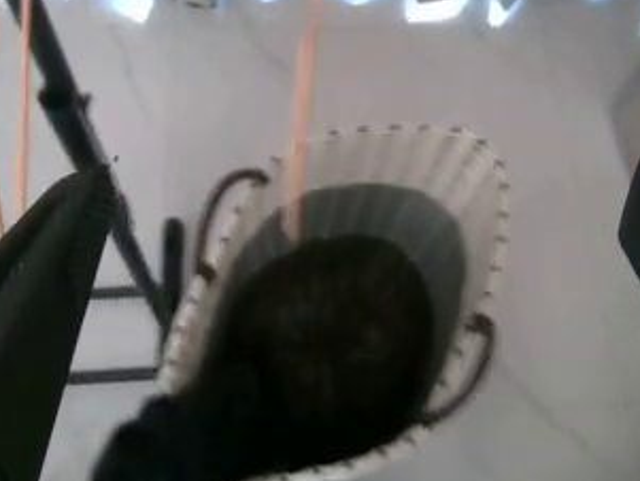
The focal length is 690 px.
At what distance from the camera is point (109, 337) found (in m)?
1.17

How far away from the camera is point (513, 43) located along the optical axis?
4.851 feet

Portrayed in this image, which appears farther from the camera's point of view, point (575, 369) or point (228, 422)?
point (575, 369)

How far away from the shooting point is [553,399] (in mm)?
1208

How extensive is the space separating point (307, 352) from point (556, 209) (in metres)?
0.57

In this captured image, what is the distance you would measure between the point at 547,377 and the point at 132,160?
851 millimetres

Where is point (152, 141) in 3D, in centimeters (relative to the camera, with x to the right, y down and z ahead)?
(-32.2, -19.0, 131.2)

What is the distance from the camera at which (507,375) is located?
121.3cm

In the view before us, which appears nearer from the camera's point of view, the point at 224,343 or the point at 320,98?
the point at 224,343

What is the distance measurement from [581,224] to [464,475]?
1.743 ft

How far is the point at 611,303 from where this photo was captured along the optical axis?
128.4cm

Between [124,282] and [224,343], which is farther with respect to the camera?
[124,282]

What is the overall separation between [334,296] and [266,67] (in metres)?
0.51

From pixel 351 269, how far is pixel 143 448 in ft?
1.81

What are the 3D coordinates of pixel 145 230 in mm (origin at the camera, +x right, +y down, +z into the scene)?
(-315, -18, 1246)

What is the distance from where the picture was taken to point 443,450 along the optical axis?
1.16m

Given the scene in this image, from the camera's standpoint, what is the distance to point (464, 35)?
147.3 centimetres

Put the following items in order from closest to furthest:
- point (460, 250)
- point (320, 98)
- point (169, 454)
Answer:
point (169, 454) → point (460, 250) → point (320, 98)

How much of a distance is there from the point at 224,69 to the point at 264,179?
656 mm

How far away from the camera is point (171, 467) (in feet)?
2.21

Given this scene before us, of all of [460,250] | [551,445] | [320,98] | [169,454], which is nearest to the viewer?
[169,454]

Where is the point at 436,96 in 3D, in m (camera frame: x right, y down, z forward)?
(0.242, -0.297, 1.411)

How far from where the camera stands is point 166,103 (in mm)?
1343
